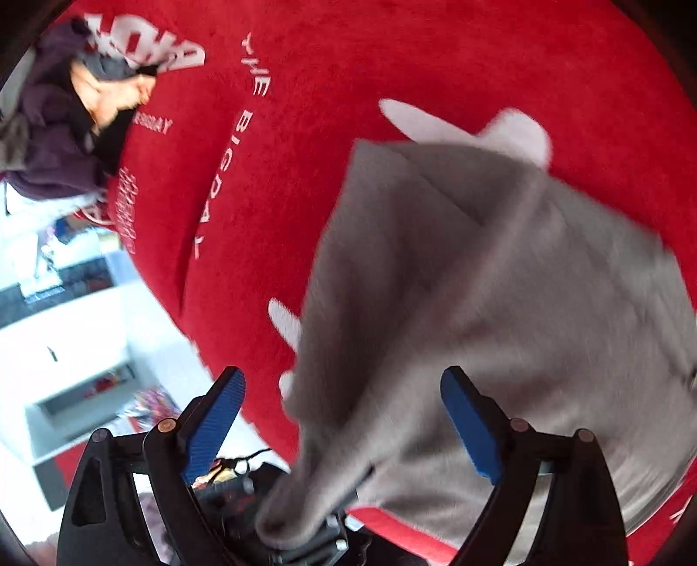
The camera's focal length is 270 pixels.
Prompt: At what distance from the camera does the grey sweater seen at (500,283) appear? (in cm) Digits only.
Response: 12.1

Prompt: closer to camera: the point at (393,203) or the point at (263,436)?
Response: point at (393,203)

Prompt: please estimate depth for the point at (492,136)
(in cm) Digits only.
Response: 10.8

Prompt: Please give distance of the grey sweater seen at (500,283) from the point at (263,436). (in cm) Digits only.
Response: 30.8

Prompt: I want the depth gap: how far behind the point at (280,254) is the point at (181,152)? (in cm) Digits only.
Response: 8.6

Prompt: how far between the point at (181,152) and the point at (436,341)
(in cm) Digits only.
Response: 41.0

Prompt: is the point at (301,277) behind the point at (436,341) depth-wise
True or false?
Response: true

